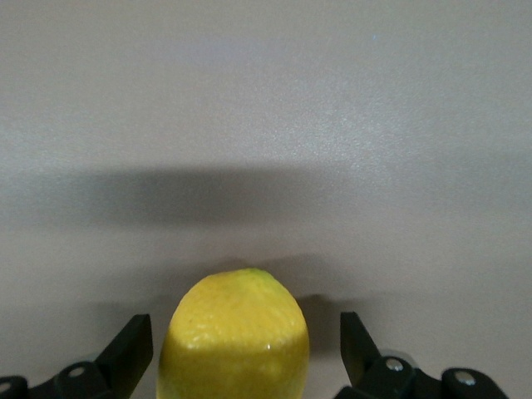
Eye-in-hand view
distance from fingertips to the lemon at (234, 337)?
49 mm.
